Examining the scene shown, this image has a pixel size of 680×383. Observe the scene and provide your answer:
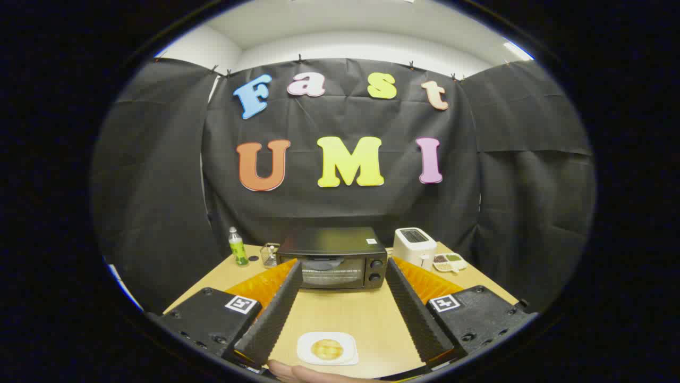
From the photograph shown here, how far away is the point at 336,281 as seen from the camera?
1.581 ft

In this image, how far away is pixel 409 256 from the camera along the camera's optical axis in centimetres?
52.9

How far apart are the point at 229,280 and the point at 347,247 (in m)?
0.511

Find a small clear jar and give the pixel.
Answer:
[269, 254]

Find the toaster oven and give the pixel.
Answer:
[333, 258]

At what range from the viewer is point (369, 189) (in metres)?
0.894

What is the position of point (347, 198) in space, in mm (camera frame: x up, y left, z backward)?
(-22, -15, -881)

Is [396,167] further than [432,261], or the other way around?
[396,167]

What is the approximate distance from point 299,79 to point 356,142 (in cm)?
62.8

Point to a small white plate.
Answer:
(328,349)

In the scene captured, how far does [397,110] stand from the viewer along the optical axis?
2.911 ft

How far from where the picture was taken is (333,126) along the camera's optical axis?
2.872 feet

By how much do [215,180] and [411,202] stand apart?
113.4cm

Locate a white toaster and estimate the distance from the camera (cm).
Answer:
(415, 246), 53.1 cm

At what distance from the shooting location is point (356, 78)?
841 millimetres

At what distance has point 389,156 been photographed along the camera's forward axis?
2.957 feet

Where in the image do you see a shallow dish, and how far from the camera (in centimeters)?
(449, 263), 57.4 centimeters

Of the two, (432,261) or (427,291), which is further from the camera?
(432,261)

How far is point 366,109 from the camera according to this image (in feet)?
2.876

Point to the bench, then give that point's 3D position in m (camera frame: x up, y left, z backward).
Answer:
(366, 314), at (-0.407, -0.065, -0.380)

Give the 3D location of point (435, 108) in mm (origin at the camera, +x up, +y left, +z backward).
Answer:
(649, -599, -863)

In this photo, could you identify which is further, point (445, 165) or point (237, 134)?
point (445, 165)

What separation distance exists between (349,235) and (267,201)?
19.88 inches
